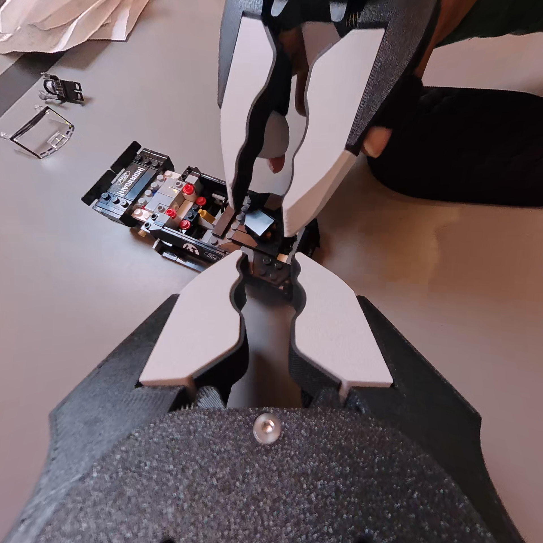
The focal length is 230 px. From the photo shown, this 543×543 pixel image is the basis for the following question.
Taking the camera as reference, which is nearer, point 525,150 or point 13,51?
point 525,150

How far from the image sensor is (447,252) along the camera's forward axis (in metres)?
0.180

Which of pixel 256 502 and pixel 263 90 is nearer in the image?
pixel 256 502

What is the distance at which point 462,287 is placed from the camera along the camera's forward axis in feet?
0.556

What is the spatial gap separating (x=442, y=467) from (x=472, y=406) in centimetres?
13.6

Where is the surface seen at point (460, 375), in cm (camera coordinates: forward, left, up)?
(14.8, -12.2, -6.8)

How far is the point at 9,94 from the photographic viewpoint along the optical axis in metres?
0.250

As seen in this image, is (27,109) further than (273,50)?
Yes

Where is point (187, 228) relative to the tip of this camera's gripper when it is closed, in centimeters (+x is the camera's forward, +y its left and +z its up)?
(2.6, 6.2, 2.3)

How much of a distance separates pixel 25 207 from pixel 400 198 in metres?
0.325

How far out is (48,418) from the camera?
0.133m

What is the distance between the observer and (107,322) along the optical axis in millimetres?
161

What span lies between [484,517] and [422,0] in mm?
143

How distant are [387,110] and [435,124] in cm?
15.5

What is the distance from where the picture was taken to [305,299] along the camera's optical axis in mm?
91

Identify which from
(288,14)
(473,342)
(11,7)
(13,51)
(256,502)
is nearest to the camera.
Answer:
(256,502)

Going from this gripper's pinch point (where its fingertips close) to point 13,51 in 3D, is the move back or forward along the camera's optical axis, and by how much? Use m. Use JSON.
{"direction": "forward", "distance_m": 0.135}

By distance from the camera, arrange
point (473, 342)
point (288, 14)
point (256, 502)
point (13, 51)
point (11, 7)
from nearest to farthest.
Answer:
point (256, 502), point (288, 14), point (473, 342), point (11, 7), point (13, 51)

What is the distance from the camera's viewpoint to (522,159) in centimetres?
18.7

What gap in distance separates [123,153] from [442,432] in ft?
0.767

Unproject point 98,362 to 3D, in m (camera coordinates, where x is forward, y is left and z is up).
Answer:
(0.151, 0.115, -0.060)

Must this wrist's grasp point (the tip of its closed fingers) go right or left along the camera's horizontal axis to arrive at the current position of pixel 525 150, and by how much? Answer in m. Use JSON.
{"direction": "right", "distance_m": 0.215}

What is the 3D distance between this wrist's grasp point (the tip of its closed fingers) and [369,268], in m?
0.083

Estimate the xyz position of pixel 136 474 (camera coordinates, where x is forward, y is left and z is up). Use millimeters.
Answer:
(42, 25, -38)

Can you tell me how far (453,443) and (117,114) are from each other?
34.2cm

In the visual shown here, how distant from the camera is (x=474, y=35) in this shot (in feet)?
0.494

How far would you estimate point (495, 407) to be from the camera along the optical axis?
5.55 inches
